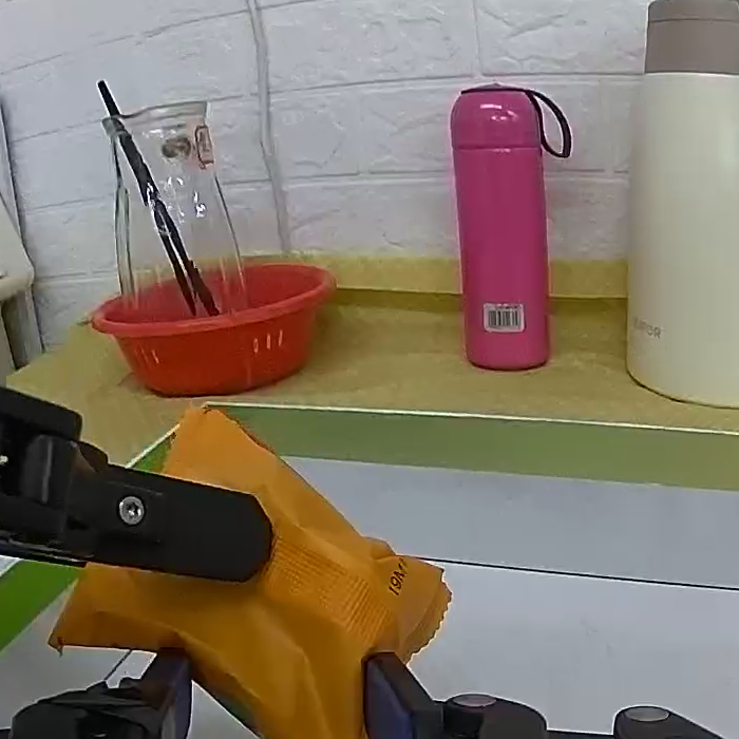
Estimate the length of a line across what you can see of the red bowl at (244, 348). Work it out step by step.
Actual size: about 14.2 cm
Edge pixels: (124, 356), (316, 312)
Apparent size = sqrt((316 - 124)^2 + (356 - 312)^2) = 197 px
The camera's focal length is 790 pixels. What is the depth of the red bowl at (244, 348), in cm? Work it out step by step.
Distance from the camera = focal length * actual size / apparent size = 790 * 14.2 / 197 = 56.9 cm
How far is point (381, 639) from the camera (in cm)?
14.1
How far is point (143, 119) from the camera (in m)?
0.497
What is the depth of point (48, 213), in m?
0.746
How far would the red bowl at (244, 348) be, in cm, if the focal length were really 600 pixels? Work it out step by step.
Distance from the camera = focal length * actual size / apparent size = 600 * 14.2 / 197 = 43.2 cm
